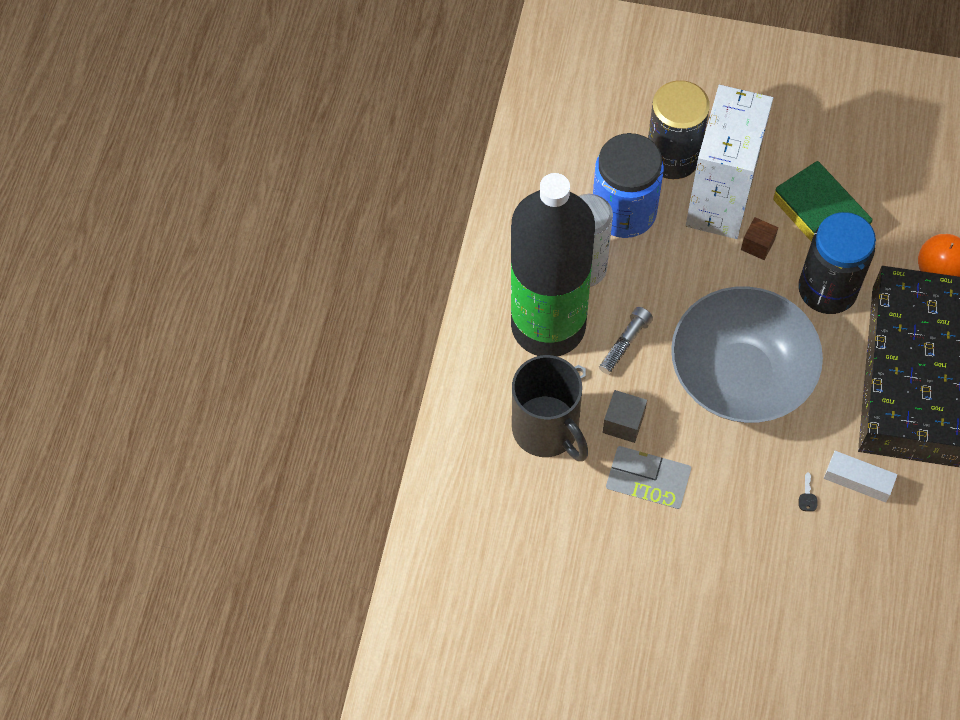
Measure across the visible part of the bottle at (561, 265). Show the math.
Real size ≈ 8.5 cm
Endpoints: (511, 265), (591, 265)
Size in pixels = 591 − 511 = 80 px
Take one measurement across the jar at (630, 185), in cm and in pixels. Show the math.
Real size ≈ 7.7 cm
Endpoints: (594, 180), (660, 190)
Size in pixels = √((660 − 594)² + (190 − 180)²) = 67 px
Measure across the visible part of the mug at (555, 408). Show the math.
Real size ≈ 7.3 cm
Endpoints: (512, 408), (580, 408)
Size in pixels = 580 − 512 = 68 px
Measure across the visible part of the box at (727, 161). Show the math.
Real size ≈ 6.4 cm
Endpoints: (699, 154), (755, 168)
Size in pixels = √((755 − 699)² + (168 − 154)²) = 58 px
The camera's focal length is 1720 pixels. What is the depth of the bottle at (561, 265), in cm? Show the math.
Distance = focal length × real size ÷ size in pixels = 1720 × 8.5 ÷ 80 = 182.8 cm
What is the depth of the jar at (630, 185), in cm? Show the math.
Distance = focal length × real size ÷ size in pixels = 1720 × 7.7 ÷ 67 = 197.7 cm
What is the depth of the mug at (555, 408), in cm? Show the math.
Distance = focal length × real size ÷ size in pixels = 1720 × 7.3 ÷ 68 = 184.6 cm
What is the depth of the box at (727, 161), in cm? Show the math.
Distance = focal length × real size ÷ size in pixels = 1720 × 6.4 ÷ 58 = 189.8 cm
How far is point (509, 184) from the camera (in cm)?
209.1
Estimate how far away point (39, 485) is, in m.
2.787
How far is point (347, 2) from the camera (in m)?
3.186
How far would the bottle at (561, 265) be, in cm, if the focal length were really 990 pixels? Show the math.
Distance = focal length × real size ÷ size in pixels = 990 × 8.5 ÷ 80 = 105.2 cm
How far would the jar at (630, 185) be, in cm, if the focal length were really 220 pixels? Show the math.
Distance = focal length × real size ÷ size in pixels = 220 × 7.7 ÷ 67 = 25.3 cm
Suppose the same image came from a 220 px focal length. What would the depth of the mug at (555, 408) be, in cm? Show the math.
Distance = focal length × real size ÷ size in pixels = 220 × 7.3 ÷ 68 = 23.6 cm
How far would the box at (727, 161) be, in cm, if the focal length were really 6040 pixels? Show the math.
Distance = focal length × real size ÷ size in pixels = 6040 × 6.4 ÷ 58 = 666.5 cm
